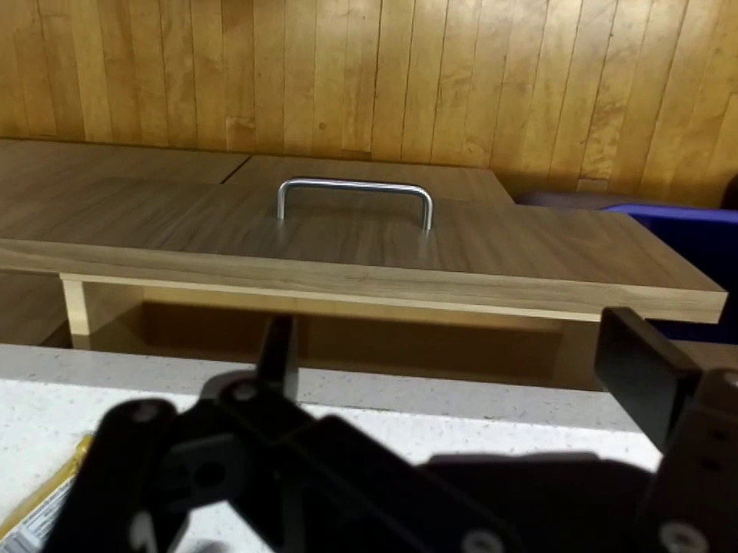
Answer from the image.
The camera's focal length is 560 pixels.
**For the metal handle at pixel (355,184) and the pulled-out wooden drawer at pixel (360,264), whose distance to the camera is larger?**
The metal handle is further.

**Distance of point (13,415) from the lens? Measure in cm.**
That's 31.8 cm.

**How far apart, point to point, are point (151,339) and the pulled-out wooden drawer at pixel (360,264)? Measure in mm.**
Approximately 241 mm.

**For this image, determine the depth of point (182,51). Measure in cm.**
Its depth is about 103.2 cm.

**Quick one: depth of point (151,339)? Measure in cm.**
Close to 47.2 cm.

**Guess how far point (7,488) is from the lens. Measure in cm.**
Its depth is about 34.1 cm.

